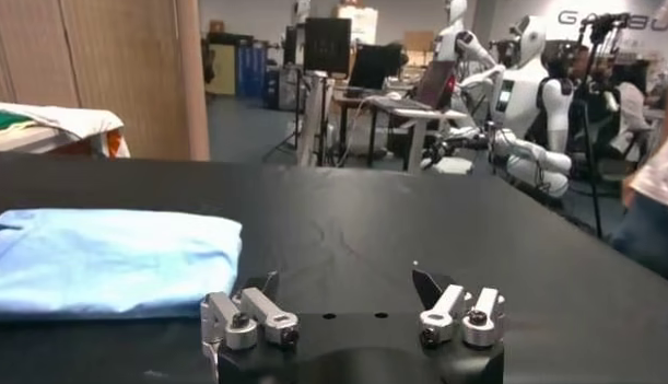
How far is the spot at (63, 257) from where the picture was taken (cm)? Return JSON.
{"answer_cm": 37.5}

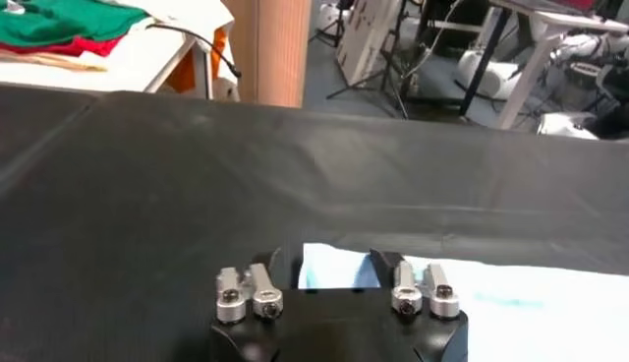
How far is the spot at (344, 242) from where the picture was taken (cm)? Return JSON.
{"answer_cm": 24.8}

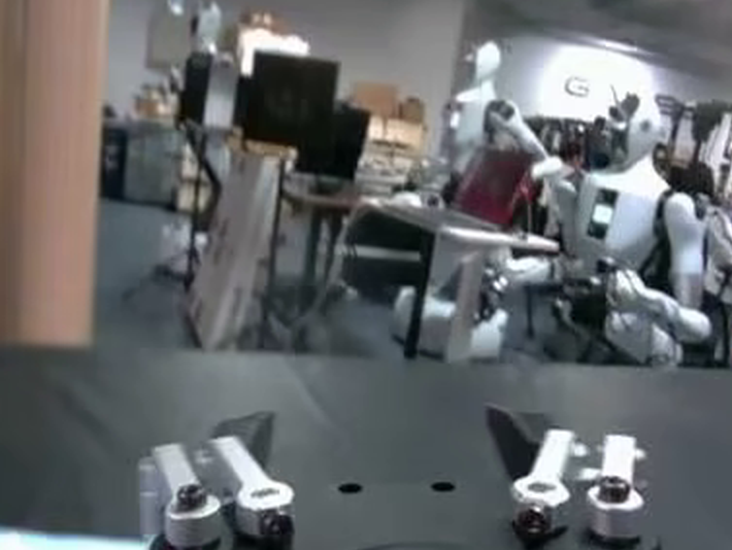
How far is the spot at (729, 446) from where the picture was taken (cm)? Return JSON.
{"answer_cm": 60.9}

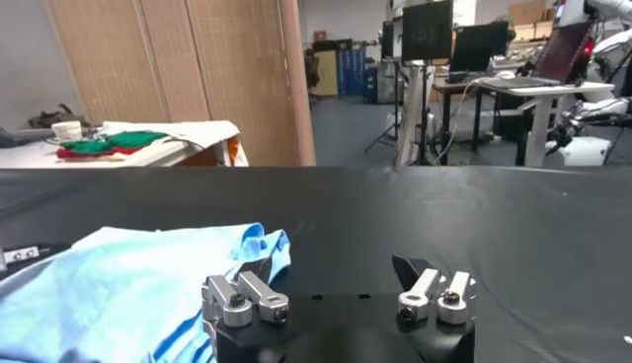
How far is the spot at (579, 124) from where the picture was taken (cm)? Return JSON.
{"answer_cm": 162.5}

